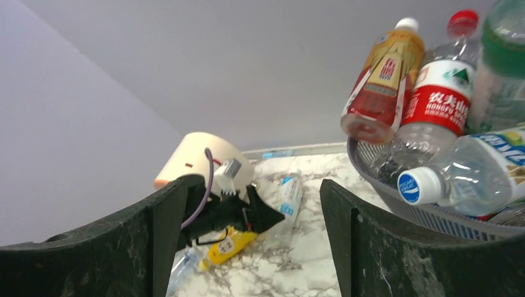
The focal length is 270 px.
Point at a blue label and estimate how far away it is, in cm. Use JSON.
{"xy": [407, 185], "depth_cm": 22.7}
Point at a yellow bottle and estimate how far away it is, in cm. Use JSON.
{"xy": [225, 249], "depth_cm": 70.3}
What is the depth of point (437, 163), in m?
0.239
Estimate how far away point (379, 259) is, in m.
0.075
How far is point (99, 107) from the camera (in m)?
0.856
